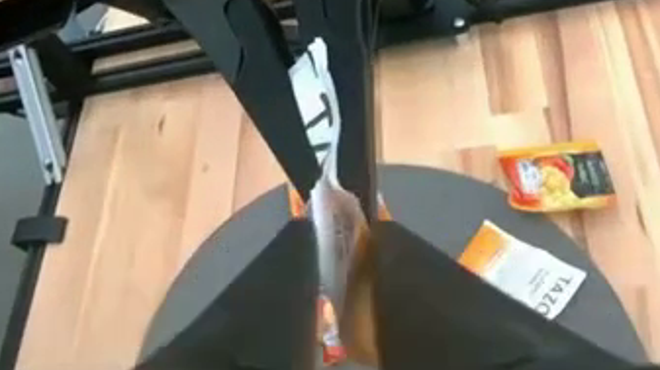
To bring the orange packet near (559, 181) into the middle of the view after focusing on the grey disc, should I tell the operator to pan left or right?
right

With x increasing toward the image's left edge, which of the orange packet near (559, 181) or the grey disc has the larger x?
the grey disc

